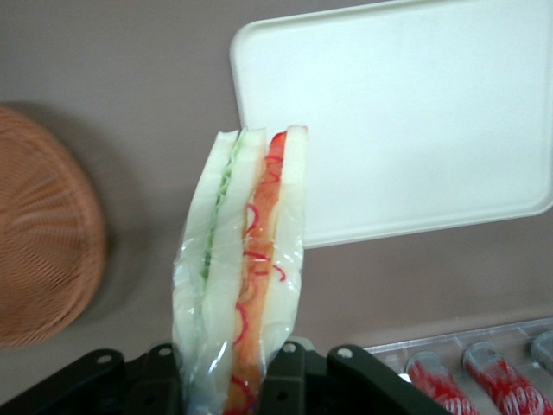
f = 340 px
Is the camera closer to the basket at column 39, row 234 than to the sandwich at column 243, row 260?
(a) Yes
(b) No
b
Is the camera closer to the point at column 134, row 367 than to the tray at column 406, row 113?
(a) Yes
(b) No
a
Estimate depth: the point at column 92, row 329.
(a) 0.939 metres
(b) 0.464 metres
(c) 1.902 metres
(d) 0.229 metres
b
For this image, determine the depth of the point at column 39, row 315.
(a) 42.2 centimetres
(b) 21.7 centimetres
a
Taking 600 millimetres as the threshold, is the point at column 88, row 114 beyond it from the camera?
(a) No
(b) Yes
a
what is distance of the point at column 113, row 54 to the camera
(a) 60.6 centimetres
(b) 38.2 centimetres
b
